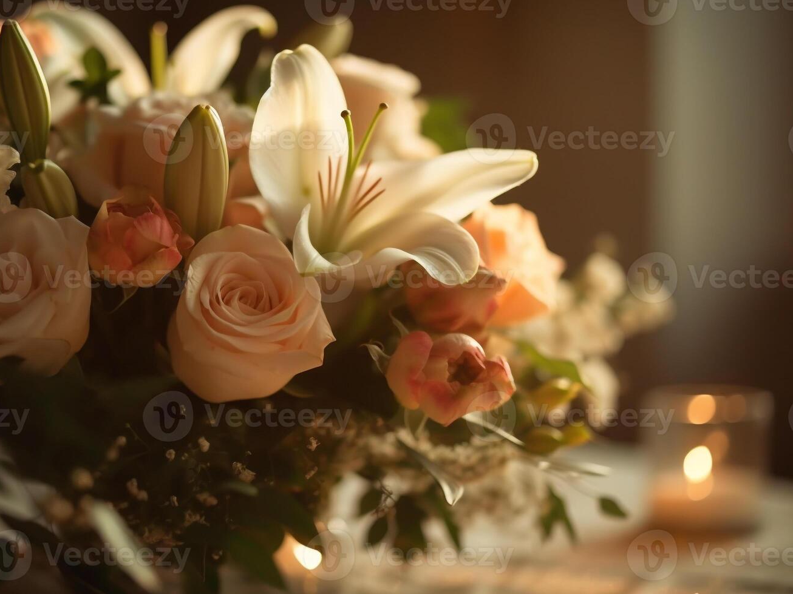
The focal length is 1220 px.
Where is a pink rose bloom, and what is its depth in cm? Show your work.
Location: (139, 141)
Edge pixels: (56, 158), (251, 118)
Span in the image = √((251 − 56)² + (158 − 118)²) = 199 px
Actual span ≈ 8.0 cm
Distance from the camera = focal length × actual span ÷ span in the image = 1220 × 8.0 ÷ 199 = 49.0 cm
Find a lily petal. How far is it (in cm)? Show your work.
Location: (297, 133)
Edge pixels: (285, 230), (308, 45)
Span in the image = √((308 − 285)² + (230 − 45)²) = 186 px
Actual span ≈ 7.2 cm
Distance from the camera = focal length × actual span ÷ span in the image = 1220 × 7.2 ÷ 186 = 47.2 cm
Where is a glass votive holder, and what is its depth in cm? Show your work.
Location: (707, 455)
Edge pixels: (698, 531), (716, 384)
Span in the image = √((716 − 698)² + (531 − 384)²) = 148 px
Actual span ≈ 8.0 cm
Distance from the camera = focal length × actual span ÷ span in the image = 1220 × 8.0 ÷ 148 = 65.9 cm
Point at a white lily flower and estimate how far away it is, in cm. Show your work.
Location: (365, 193)
Edge pixels: (254, 124), (477, 247)
Span in the image = √((477 − 254)² + (247 − 124)²) = 255 px
Actual span ≈ 10.0 cm
Distance from the camera = focal length × actual span ÷ span in the image = 1220 × 10.0 ÷ 255 = 47.8 cm
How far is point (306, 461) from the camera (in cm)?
48.9
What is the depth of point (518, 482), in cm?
59.7
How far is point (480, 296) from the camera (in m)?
0.467
